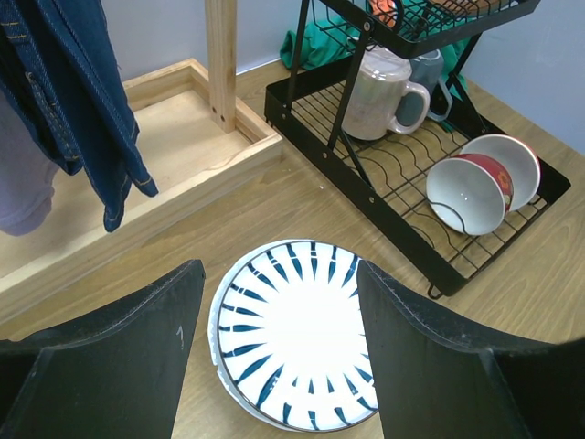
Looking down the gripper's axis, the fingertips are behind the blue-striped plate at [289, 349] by 0.056 metres.
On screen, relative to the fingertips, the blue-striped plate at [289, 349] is lower.
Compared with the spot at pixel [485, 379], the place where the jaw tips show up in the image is higher.
